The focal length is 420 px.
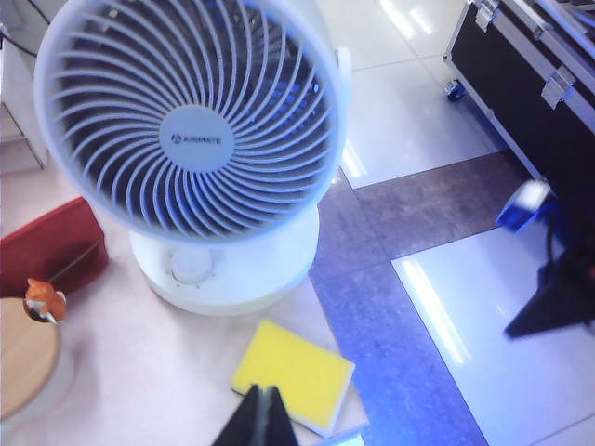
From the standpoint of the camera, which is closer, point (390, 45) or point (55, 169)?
point (55, 169)

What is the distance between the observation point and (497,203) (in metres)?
1.539

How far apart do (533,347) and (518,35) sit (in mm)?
1005

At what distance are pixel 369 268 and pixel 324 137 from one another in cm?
111.5

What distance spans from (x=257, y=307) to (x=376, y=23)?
6.660ft

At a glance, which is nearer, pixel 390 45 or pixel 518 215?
pixel 518 215

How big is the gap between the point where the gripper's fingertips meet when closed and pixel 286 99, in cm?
19.8

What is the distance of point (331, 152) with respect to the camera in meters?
0.284

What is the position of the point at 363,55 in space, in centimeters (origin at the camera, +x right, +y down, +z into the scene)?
(27.1, -78.4, 196.4)

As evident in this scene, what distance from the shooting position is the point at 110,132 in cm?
26.5

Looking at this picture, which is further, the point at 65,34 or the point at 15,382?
the point at 15,382

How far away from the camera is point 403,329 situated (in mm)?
1251

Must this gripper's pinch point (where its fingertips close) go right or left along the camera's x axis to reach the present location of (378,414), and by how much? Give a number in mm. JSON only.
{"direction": "right", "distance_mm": 202}

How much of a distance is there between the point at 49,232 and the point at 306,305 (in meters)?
0.263

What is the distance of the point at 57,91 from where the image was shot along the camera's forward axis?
0.809 ft

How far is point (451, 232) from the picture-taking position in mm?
1455

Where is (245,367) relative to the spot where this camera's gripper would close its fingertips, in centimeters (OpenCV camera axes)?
(-4.7, 9.8, 30.5)

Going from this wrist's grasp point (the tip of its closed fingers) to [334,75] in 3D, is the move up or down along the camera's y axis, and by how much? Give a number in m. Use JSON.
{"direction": "up", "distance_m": 0.126}

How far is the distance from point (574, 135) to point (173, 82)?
1410 mm

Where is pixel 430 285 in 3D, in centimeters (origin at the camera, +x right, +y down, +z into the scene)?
(39.7, 19.5, 133.7)

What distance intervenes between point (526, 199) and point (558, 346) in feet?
3.616

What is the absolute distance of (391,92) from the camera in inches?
72.30

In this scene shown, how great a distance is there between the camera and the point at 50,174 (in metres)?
0.535

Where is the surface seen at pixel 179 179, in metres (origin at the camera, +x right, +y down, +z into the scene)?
(-0.086, -0.030, 0.288)

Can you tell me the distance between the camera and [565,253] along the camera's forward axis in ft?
1.243

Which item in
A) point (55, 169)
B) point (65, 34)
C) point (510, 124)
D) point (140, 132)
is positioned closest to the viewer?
point (65, 34)

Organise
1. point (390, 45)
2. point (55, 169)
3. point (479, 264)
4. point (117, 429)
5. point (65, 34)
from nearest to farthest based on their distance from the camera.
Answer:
point (65, 34) < point (117, 429) < point (55, 169) < point (479, 264) < point (390, 45)
